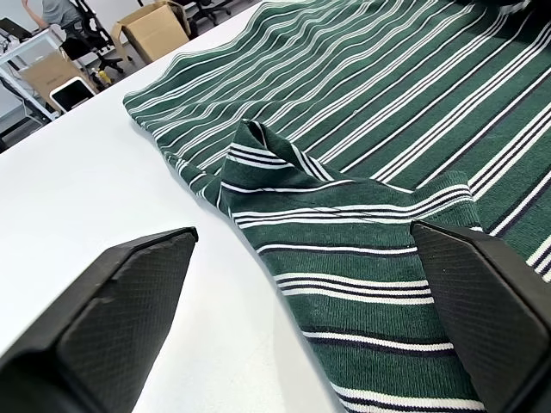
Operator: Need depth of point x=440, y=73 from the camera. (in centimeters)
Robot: Close to 20.2 cm.
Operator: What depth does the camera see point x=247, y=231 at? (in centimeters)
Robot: 15.0 cm from the camera.
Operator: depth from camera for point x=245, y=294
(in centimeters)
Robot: Roughly 13.7 cm.
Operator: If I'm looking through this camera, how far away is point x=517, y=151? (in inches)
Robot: 5.5 in.
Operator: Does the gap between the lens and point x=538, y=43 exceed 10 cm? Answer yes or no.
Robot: Yes.
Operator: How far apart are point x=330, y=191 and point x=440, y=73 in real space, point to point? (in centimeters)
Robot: Around 14.7 cm.
